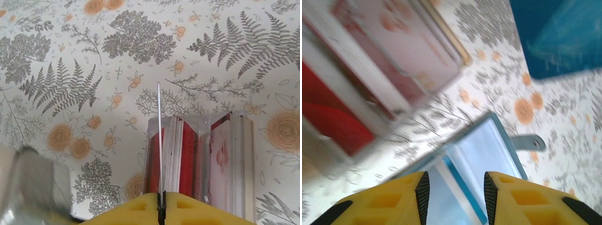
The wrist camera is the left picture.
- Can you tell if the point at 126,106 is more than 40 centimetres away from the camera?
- No.
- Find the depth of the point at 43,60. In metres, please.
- 0.436 metres.
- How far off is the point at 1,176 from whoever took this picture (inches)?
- 4.1 inches.
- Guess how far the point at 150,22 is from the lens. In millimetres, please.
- 384 millimetres.
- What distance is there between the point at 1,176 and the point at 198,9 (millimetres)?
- 337 millimetres.
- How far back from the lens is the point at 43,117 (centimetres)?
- 38.8 centimetres.
